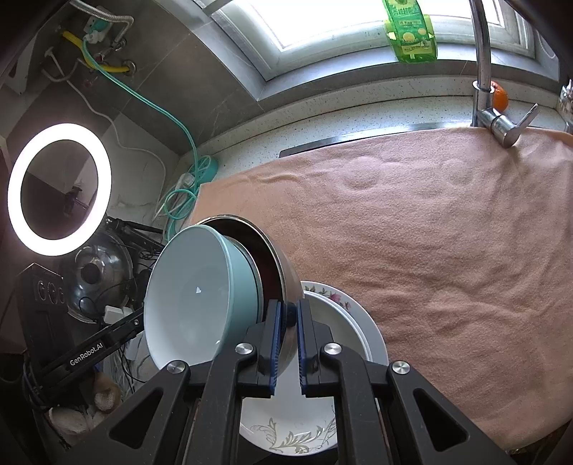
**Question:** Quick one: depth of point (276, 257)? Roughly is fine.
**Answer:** From the viewpoint of this photo, point (276, 257) is 5 in away.

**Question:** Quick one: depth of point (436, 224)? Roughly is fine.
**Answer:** From the viewpoint of this photo, point (436, 224) is 8 in away.

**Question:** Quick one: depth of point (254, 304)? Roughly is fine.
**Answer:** From the viewpoint of this photo, point (254, 304) is 5 in away.

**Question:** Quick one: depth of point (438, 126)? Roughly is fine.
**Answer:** From the viewpoint of this photo, point (438, 126) is 11 in away.

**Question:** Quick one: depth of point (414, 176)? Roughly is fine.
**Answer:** From the viewpoint of this photo, point (414, 176) is 10 in away.

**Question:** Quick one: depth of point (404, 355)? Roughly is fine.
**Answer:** From the viewpoint of this photo, point (404, 355) is 7 in away.

